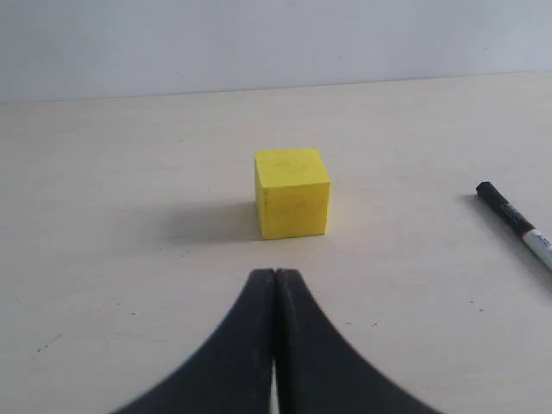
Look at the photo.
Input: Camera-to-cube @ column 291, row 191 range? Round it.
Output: 35 centimeters
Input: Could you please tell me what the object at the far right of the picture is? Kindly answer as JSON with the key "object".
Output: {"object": "marker"}
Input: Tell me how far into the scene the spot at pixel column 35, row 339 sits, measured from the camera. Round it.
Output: 30 centimeters
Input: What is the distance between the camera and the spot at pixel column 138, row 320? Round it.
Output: 32 centimeters
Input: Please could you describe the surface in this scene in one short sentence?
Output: It is a pale, flat surface with a few small marks and a light-coloured wall behind it.
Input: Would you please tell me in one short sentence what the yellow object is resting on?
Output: The yellow cube is resting on a pale, flat surface.
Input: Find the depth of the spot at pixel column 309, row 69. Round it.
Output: 63 centimeters
